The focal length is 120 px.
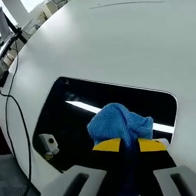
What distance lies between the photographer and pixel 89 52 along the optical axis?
0.774 ft

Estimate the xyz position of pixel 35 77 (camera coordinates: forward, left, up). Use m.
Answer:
(0.300, 0.183, 0.053)

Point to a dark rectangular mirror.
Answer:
[84, 113]

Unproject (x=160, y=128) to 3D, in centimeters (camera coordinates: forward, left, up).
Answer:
(11.6, -7.0, -3.7)

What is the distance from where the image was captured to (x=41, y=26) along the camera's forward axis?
0.638 m

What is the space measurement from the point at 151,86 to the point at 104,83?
0.070 m

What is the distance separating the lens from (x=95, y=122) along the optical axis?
12.2 centimetres

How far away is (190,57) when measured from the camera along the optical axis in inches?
5.26

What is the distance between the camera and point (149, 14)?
220 mm

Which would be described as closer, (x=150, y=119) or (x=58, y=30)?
(x=150, y=119)

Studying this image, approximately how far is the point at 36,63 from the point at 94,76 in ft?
0.865

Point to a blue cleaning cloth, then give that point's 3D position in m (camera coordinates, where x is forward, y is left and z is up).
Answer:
(119, 124), at (0.111, -0.020, -0.026)

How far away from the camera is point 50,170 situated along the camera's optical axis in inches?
6.49

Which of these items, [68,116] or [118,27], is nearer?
[68,116]

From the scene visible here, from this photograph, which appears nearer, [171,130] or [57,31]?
[171,130]

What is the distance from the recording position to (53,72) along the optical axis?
0.265m

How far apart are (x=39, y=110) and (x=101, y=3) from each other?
1.525ft

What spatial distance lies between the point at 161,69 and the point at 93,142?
0.468 feet

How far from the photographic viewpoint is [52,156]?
168mm
